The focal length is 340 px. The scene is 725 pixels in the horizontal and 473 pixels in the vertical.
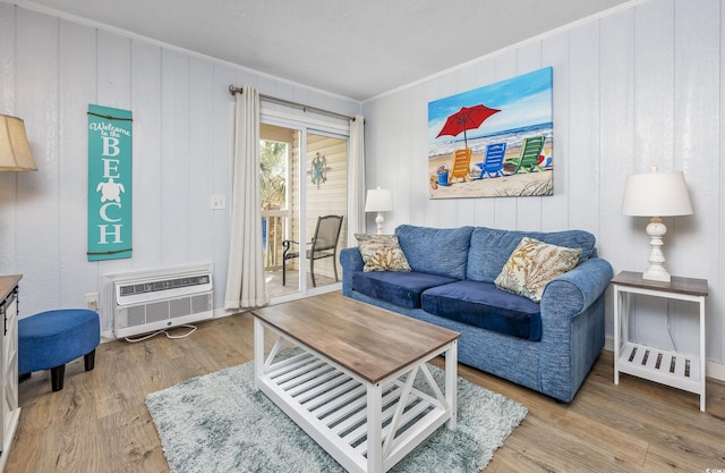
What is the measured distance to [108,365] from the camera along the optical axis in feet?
7.36

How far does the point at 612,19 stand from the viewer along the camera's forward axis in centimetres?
234

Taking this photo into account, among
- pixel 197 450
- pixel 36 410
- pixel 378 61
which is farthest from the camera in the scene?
pixel 378 61

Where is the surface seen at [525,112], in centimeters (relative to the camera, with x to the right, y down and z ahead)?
(133, -101, 274)

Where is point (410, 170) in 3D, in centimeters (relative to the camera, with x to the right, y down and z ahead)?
(53, -73, 373)

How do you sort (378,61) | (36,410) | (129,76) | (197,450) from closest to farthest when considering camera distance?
(197,450)
(36,410)
(129,76)
(378,61)

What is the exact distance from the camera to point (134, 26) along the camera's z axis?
255 cm

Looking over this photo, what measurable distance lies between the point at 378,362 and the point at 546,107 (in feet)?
7.98

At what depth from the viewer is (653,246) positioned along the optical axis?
82.8 inches

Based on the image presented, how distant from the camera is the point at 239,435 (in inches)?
60.1

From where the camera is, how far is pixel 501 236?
2666 mm

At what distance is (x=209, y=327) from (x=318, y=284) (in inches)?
55.9

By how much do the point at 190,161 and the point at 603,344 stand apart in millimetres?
3590

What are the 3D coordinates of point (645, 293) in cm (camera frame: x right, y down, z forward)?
(159, 32, 189)

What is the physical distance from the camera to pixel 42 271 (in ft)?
7.79

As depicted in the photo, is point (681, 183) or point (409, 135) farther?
point (409, 135)

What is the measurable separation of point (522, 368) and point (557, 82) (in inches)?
84.8

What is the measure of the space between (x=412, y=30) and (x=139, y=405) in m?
3.05

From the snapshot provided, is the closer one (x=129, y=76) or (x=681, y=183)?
(x=681, y=183)

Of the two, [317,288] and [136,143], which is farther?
[317,288]

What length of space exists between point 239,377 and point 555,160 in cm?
275

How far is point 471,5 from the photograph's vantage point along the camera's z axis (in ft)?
7.47

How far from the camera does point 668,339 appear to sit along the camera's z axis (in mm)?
2201
